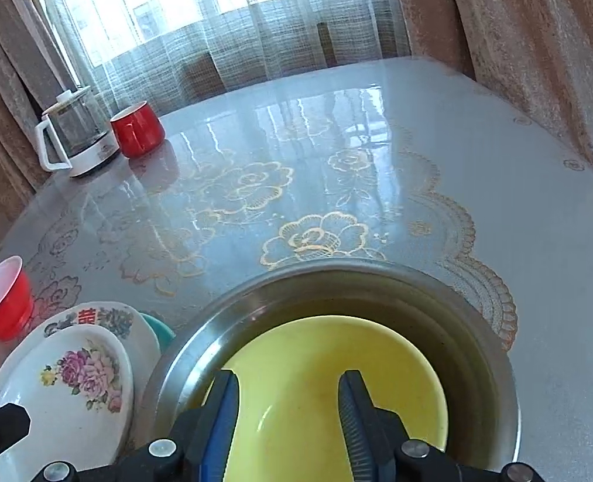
Query: quick check: point (407, 204) or point (433, 139) closer to cam?
A. point (433, 139)
B. point (407, 204)
Result: B
Query: does the camera sit more than 50 centimetres from point (169, 73)
A. No
B. Yes
Result: B
Query: Can you measure point (16, 269) to point (225, 109)?
A. 24 centimetres
B. 50 centimetres
Result: B
Query: So is point (350, 112) further from the camera than 80 centimetres, would you say?
A. Yes
B. No
Result: B
Query: Point (190, 373) is how far from the camera?
A. 12 centimetres
B. 18 centimetres
C. 25 centimetres
Result: B
Query: How far does the camera sit from point (16, 269)?
A. 181 centimetres
B. 104 centimetres
C. 34 centimetres
D. 60 centimetres
Result: C
Query: Please tell me the depth of point (225, 109) as seen from the camera.
A. 69 centimetres
B. 49 centimetres
C. 99 centimetres
D. 142 centimetres
Result: A
